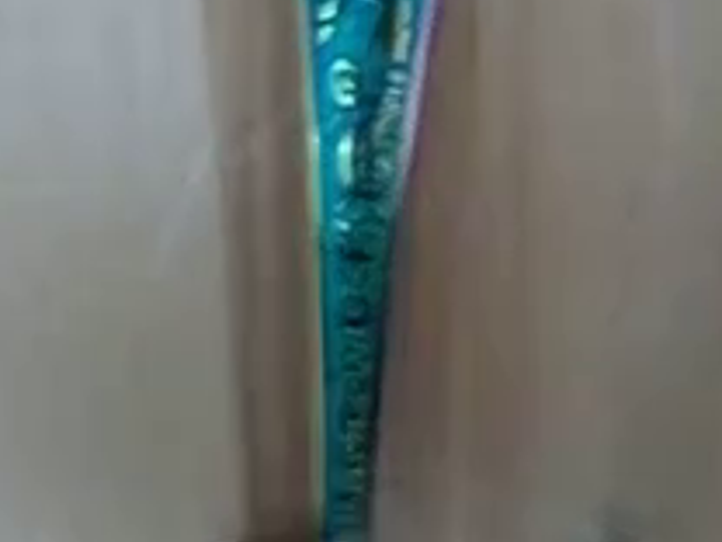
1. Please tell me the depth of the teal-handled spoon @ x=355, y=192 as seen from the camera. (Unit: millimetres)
79
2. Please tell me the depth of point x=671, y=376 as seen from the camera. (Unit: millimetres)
80
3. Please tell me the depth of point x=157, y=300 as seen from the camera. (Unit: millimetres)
82
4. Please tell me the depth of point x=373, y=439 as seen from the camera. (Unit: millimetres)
84
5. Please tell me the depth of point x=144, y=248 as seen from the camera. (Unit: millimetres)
81
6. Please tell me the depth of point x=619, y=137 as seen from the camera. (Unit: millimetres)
76
